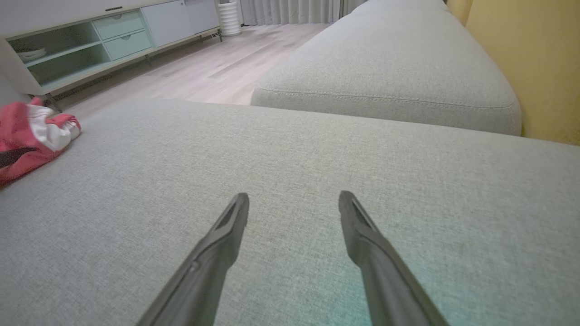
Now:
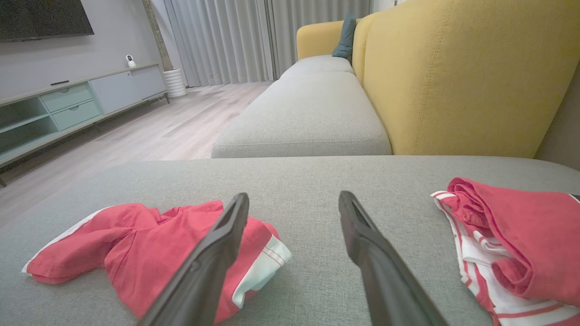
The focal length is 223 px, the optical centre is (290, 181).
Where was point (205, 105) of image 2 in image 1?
[258, 46]
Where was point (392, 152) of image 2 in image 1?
[523, 132]
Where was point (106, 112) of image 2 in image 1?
[157, 45]
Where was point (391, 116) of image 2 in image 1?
[536, 74]
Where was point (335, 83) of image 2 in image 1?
[430, 21]
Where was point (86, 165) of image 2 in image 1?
[133, 99]
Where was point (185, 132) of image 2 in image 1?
[233, 75]
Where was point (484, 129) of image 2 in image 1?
out of view
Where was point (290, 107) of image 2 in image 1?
[367, 44]
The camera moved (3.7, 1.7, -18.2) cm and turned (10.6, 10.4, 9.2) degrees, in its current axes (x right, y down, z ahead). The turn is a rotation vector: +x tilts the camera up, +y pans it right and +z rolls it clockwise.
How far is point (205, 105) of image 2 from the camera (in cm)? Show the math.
Same point in image 1: (258, 46)
Lens distortion: small
Corrected for the turn = (258, 46) rotated by (-10.6, -10.4, -9.2) degrees = (202, 102)
Parallax in x = 202 - 205 = -3 px, too small to triangulate
Depth by eye ~ 265.8 cm
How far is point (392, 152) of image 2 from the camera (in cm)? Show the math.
Same point in image 1: (523, 132)
Lens distortion: too large to triangulate
Depth by eye ~ 66.5 cm
